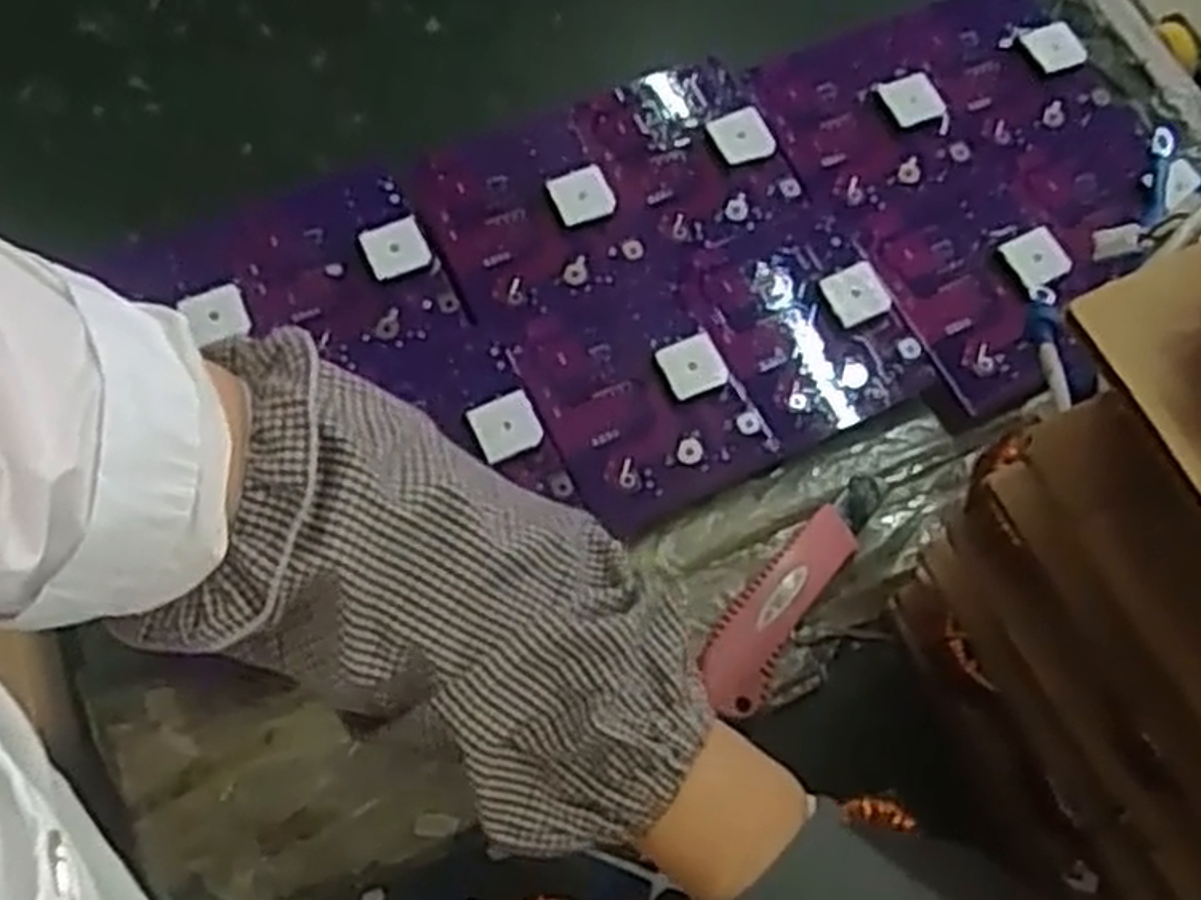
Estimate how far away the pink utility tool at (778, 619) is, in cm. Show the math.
Edge pixels: (839, 506), (711, 707)
Real size across the line of sight ≈ 11.9 cm
Size in pixels = sqrt((839 - 711)^2 + (707 - 506)^2) = 238 px
Focal length ≈ 1160 px
Depth = focal length * real size / size in pixels = 1160 * 11.9 / 238 = 58.0 cm
